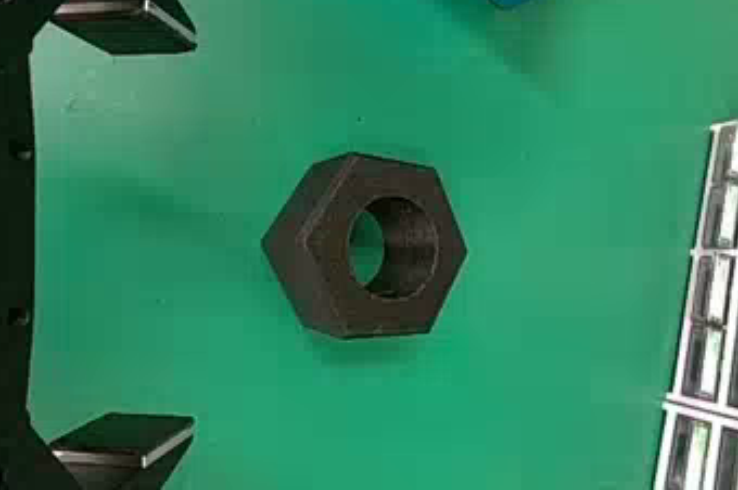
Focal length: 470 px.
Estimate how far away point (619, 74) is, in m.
0.437
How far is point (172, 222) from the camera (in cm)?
21.0
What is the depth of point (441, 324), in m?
0.306
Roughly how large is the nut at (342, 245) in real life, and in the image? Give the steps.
True size ≈ 10.1 cm
Endpoints: (263, 245), (463, 245)
Apparent size = 463 − 263 = 200 px
